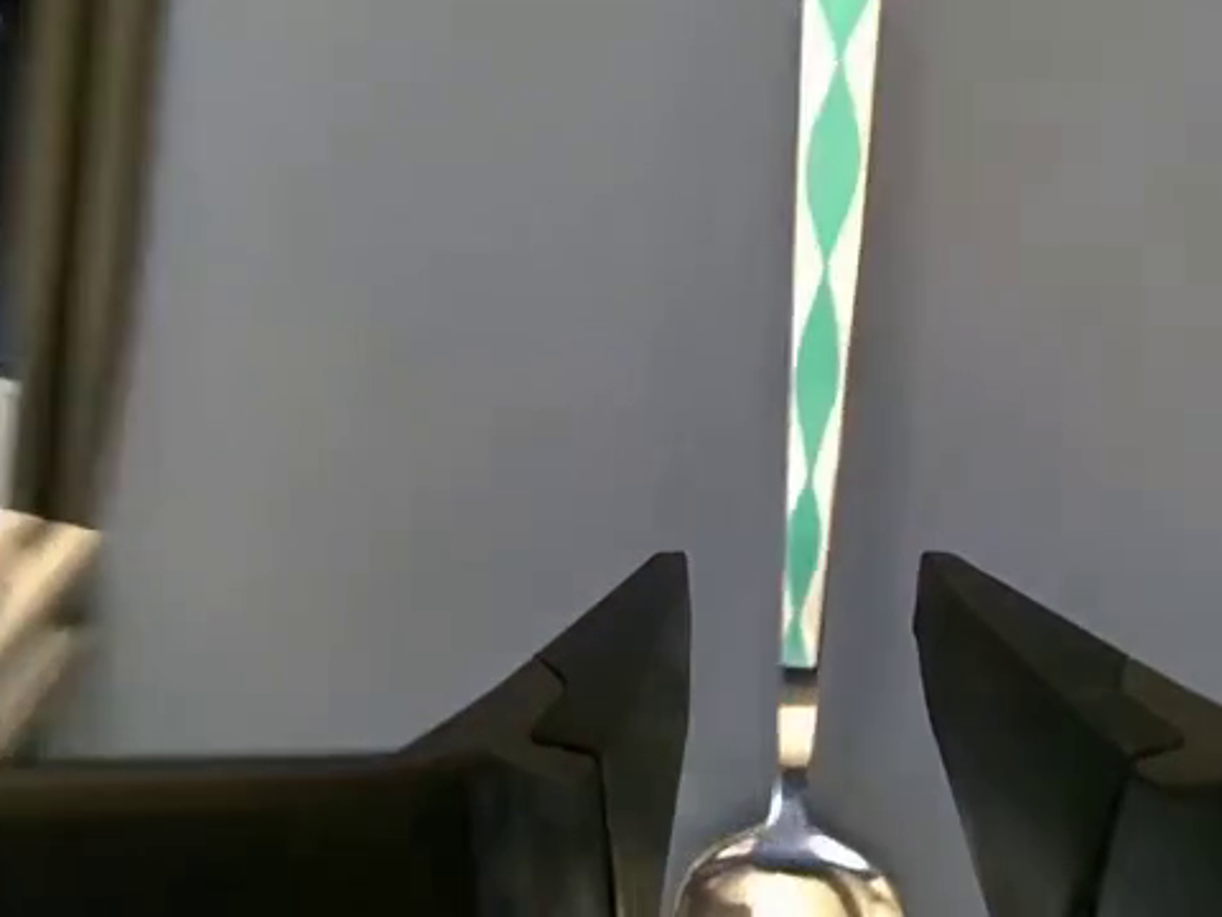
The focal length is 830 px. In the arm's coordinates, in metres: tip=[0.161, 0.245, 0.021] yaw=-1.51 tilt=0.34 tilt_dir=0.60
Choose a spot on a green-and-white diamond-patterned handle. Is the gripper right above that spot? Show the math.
Green-and-white diamond-patterned handle: pixel (823, 304)
Going straight down, the gripper lands at: (826, 556)
Gap right in the picture ≈ -0.002 m
Gap up in the picture ≈ 0.041 m
Picture right, in the arm's axes = (cos(yaw), sin(yaw)) = (cos(-1.51), sin(-1.51)) = (0.061, -0.998)
Picture up, in the arm's axes = (-sin(yaw), cos(yaw)) = (0.998, 0.061)
Move = gap right · picture right + gap up · picture up = -0.002 · (0.061, -0.998) + 0.041 · (0.998, 0.061) = (0.041, 0.004) m
New position = tip + move = (0.161, 0.245) + (0.041, 0.004) = (0.202, 0.249) m
Length of the move = √(0.041² + 0.004²) = 0.041 m
Lined up (within 0.02 m)? 0.041 ≥ 0.02, so no
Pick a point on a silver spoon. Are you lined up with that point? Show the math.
Silver spoon: pixel (787, 877)
Going straight down, the gripper lands at: (826, 556)
Gap right in the picture ≈ -0.006 m
Gap up in the picture ≈ -0.054 m
Picture right, in the arm's axes = (cos(yaw), sin(yaw)) = (cos(-1.51), sin(-1.51)) = (0.061, -0.998)
Picture up, in the arm's axes = (-sin(yaw), cos(yaw)) = (0.998, 0.061)
Move = gap right · picture right + gap up · picture up = -0.006 · (0.061, -0.998) + (-0.054) · (0.998, 0.061) = (-0.054, 0.003) m
New position = tip + move = (0.161, 0.245) + (-0.054, 0.003) = (0.107, 0.248) m
Length of the move = √((-0.054)² + 0.003²) = 0.054 m
Lined up (within 0.02 m)? 0.054 ≥ 0.02, so no
